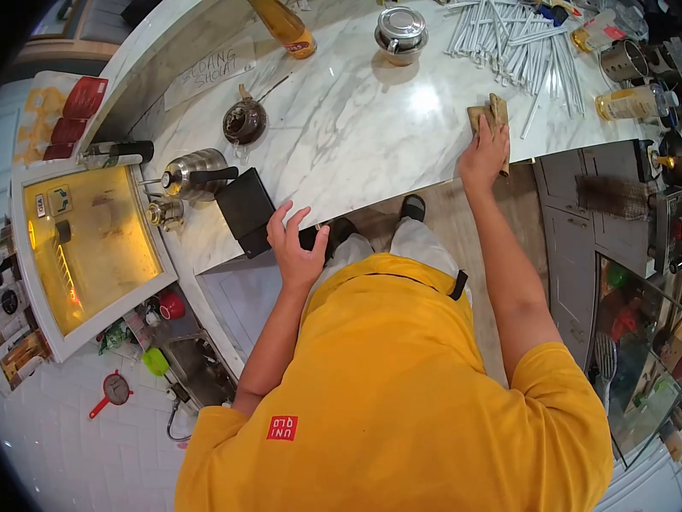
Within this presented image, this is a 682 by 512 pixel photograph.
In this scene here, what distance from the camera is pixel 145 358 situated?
846 millimetres

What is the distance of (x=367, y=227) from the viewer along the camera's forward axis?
1.438m

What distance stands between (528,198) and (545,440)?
144.0 cm

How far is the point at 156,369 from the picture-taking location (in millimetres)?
859

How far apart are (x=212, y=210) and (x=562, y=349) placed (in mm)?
751

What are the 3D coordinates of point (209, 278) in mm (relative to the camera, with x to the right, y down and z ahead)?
(-407, 66, 733)

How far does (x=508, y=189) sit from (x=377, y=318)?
1.283m

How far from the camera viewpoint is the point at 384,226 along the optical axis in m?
1.448

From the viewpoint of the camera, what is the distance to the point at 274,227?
1.456 feet

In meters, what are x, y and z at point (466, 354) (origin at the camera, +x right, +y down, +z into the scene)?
(0.162, 0.128, 0.295)

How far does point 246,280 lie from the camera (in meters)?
0.939

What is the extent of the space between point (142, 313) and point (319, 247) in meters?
0.852

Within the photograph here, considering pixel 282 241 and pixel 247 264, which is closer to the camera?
pixel 282 241

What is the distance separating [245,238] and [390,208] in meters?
0.917

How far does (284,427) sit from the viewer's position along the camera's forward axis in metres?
0.191

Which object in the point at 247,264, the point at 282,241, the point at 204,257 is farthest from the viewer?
the point at 247,264

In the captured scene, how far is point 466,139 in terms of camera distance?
456 millimetres

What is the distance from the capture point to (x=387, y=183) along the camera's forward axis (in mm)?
517

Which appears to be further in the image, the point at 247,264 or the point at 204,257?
the point at 247,264

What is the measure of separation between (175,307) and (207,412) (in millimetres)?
562

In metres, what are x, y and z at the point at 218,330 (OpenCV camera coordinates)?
(-0.393, 0.232, 0.745)

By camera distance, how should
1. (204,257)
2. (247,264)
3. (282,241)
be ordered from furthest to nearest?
1. (247,264)
2. (204,257)
3. (282,241)
